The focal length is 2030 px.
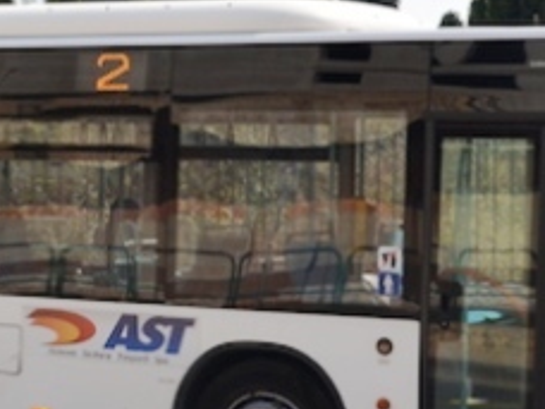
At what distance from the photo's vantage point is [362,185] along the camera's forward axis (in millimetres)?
11258

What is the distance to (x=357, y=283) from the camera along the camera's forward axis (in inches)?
443

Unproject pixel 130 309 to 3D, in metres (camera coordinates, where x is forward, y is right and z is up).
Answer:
(11.90, -0.83, -0.62)

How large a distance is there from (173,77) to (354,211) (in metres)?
1.43

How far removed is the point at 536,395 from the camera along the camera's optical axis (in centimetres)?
1072

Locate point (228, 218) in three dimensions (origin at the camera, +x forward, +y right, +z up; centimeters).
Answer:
(1161, -25, -8)

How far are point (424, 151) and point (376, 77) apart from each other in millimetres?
507

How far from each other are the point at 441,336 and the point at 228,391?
4.61 ft

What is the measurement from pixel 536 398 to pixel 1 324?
11.3 ft

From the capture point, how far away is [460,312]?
35.9ft

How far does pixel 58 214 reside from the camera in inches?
478

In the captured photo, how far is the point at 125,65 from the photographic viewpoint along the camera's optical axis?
39.5 feet

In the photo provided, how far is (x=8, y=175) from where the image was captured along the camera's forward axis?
40.4 feet

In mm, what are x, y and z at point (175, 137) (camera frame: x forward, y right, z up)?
(11804, -562, 389)

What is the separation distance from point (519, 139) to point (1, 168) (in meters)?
3.30

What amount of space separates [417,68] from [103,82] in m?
1.99

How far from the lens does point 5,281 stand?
12.3 metres

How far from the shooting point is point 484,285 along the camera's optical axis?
35.8 ft
